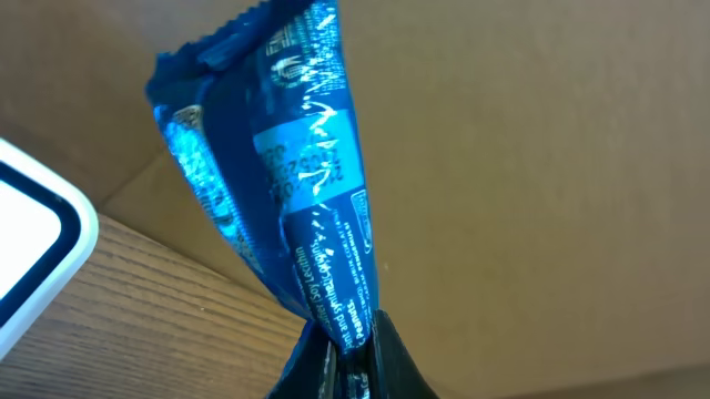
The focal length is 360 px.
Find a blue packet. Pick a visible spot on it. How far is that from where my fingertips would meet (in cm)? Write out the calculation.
Where the fingertips would meet: pixel (350, 329), depth ≈ 9.5 cm
Blue packet: pixel (247, 92), depth ≈ 6.8 cm
Forward = object depth − fingertip depth = 6.8 − 9.5 = -2.7 cm
Right of the fingertips ≈ -1.9 cm
Down from the fingertips ≈ -5.5 cm
Total distance = √(forward² + right² + down²) = √((-2.7)² + (-1.9)² + (-5.5)²) = 6.4 cm
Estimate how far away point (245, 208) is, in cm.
7.5
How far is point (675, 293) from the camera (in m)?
0.390
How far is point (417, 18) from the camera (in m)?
0.183
